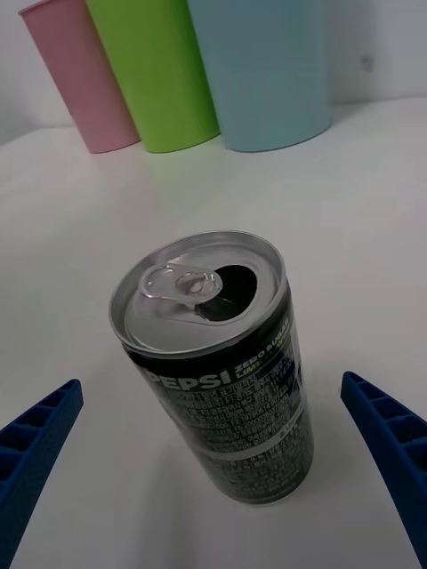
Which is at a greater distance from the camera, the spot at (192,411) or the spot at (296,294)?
the spot at (296,294)
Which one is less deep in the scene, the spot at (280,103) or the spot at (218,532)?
the spot at (218,532)
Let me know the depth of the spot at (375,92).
47.3cm
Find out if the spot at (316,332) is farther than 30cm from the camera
no
